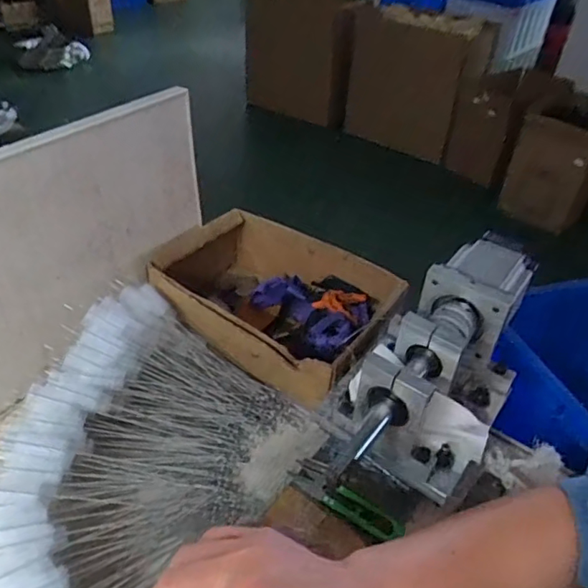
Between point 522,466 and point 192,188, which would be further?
point 192,188

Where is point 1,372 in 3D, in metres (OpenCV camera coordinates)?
(-0.315, 0.085, 0.583)

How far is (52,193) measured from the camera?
554mm

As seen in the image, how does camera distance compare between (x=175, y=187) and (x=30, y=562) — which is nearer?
(x=30, y=562)

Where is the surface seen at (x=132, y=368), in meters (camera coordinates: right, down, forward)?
(-0.169, 0.078, 0.566)

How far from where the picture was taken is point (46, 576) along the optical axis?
40.1 cm

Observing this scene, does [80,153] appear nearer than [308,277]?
Yes

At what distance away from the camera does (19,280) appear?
56.1 centimetres

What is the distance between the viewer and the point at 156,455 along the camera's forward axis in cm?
53.3

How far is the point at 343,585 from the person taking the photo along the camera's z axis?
297 mm

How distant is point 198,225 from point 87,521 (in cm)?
40.1

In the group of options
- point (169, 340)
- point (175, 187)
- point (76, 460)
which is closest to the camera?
point (76, 460)

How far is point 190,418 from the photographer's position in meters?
0.572

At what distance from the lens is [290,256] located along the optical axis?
0.782 metres

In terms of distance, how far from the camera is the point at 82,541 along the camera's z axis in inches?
17.67

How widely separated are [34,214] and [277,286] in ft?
1.050

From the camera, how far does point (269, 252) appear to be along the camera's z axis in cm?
79.5

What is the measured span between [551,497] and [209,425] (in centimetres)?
33.4

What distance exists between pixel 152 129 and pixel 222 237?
18.8 cm

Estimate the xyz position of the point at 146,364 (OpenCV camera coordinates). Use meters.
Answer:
(-0.158, 0.076, 0.580)

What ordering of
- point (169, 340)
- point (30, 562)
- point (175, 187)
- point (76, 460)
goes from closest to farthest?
1. point (30, 562)
2. point (76, 460)
3. point (169, 340)
4. point (175, 187)

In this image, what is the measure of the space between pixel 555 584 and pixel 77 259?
0.533 metres

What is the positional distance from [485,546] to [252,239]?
0.554m
